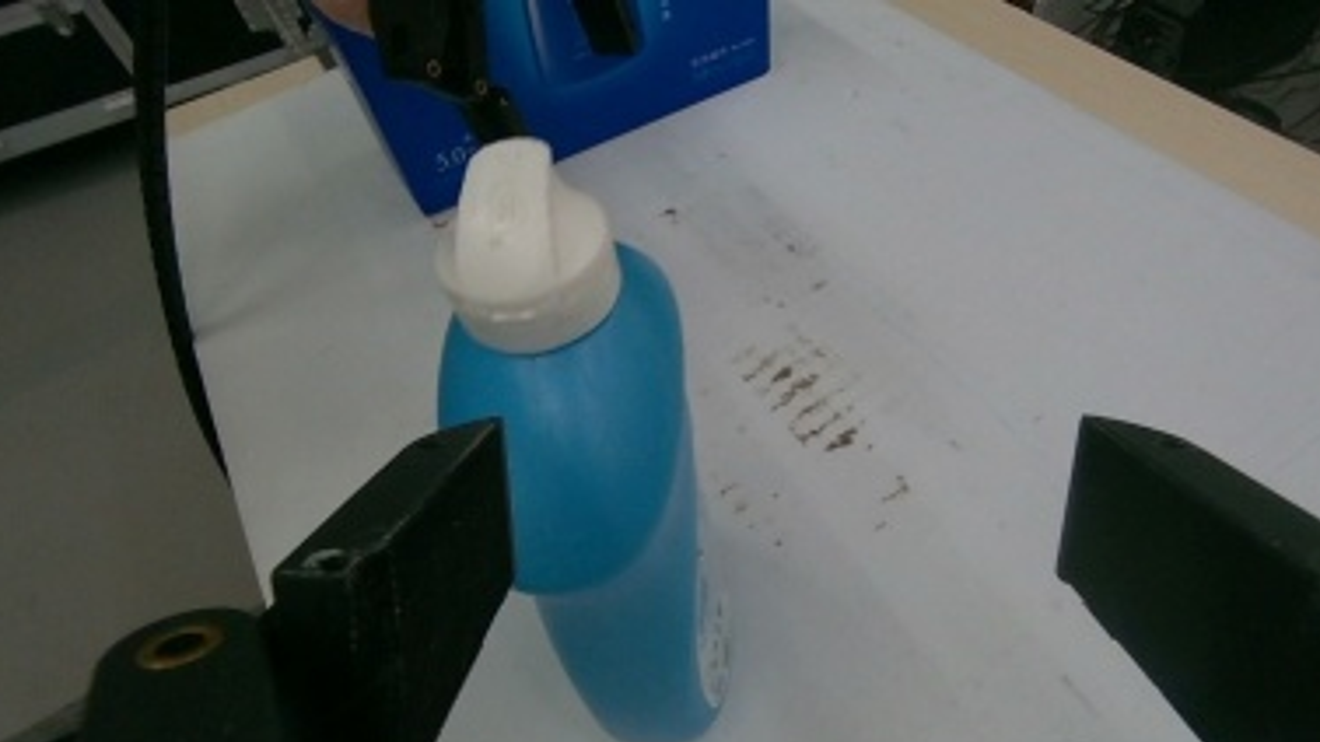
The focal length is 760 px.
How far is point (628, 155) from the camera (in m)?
0.467
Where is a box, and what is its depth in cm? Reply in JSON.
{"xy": [586, 96], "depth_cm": 45.0}
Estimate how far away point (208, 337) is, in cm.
40.7
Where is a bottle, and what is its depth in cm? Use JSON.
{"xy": [561, 362], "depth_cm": 14.1}
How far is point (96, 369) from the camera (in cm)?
136.6
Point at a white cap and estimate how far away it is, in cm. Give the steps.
Pixel: (530, 271)
Endpoints: (479, 150), (566, 341)
Size in pixels = √((566 - 479)² + (341 - 150)²) = 210 px
Physical size ≈ 3.9 cm
Depth = focal length × physical size / size in pixels = 760 × 3.9 / 210 = 14.1 cm
